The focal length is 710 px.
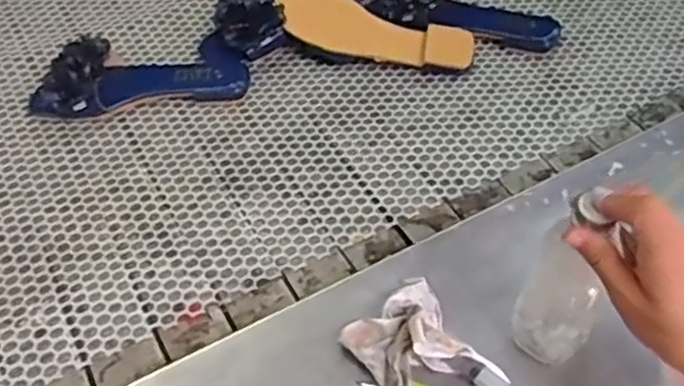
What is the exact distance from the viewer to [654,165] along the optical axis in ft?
2.48

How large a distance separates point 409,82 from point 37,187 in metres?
0.46

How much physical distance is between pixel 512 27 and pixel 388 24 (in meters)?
0.16

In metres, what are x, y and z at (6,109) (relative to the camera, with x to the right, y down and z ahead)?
(-0.417, -0.103, 0.896)

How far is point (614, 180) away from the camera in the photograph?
0.73 metres

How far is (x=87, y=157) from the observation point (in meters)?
0.83

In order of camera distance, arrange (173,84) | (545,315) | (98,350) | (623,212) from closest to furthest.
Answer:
(623,212), (545,315), (98,350), (173,84)

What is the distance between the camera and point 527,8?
102.1 centimetres

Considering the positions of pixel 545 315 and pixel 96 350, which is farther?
pixel 96 350

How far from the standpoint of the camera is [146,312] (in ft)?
2.26

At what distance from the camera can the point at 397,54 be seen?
2.988ft

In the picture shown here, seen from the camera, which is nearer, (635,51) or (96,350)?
(96,350)

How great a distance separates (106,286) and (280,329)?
0.642ft

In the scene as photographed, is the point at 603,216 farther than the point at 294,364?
No

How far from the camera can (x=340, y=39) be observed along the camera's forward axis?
3.014ft

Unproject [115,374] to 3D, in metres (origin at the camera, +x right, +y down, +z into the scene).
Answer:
(-0.206, 0.165, 0.647)

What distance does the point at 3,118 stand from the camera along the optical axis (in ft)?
2.91

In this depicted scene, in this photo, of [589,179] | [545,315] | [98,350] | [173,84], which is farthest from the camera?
[173,84]

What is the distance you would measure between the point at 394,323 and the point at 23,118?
1.810 feet

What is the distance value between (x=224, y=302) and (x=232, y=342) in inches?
3.22

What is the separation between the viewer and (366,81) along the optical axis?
90.6 centimetres

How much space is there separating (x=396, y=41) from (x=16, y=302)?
1.754 ft

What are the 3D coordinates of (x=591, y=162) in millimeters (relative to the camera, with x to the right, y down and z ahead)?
(266, -33, 750)
